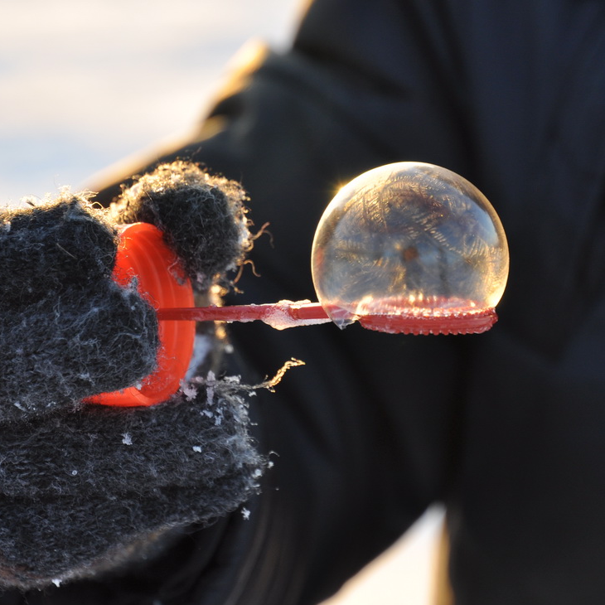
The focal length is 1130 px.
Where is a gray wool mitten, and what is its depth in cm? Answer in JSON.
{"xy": [43, 370], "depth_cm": 24.2}
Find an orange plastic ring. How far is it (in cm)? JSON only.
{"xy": [160, 295], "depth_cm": 25.3}
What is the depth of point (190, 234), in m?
0.260
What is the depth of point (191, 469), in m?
0.262
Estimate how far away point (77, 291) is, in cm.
24.5
